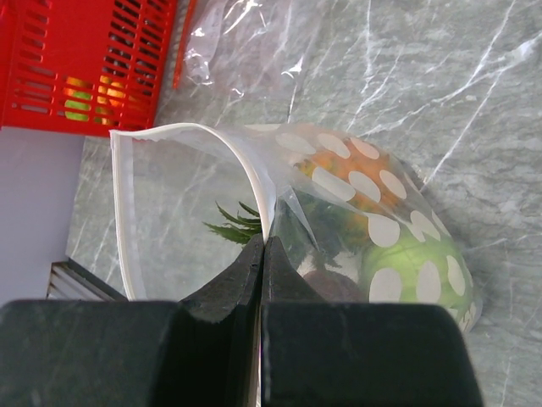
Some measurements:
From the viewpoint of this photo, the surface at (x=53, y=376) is 0.030 metres away.
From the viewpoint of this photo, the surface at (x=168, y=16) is 0.546 metres away.
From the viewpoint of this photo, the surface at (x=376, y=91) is 0.363 metres away.
